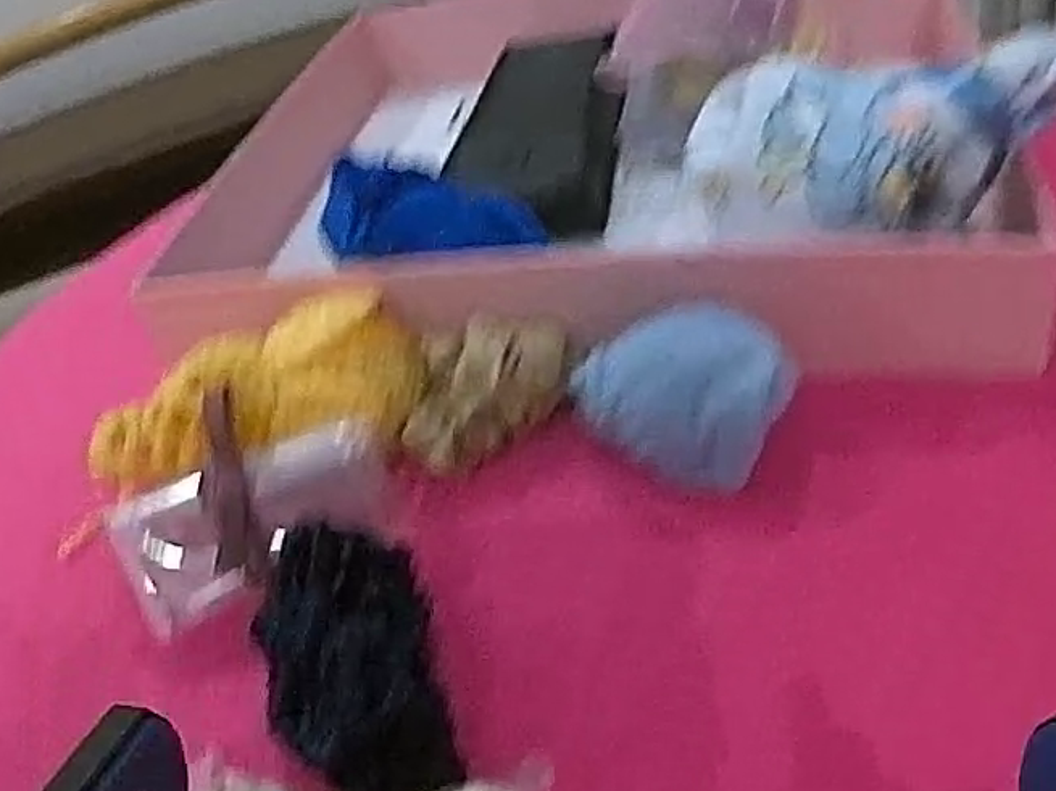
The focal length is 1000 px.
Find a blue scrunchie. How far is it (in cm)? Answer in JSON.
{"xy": [379, 208], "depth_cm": 31.2}
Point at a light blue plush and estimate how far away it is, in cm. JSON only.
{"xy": [692, 390], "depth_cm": 25.6}
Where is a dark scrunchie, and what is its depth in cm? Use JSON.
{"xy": [344, 622], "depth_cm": 21.3}
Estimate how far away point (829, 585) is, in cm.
24.4
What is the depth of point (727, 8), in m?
0.40
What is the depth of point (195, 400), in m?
0.26
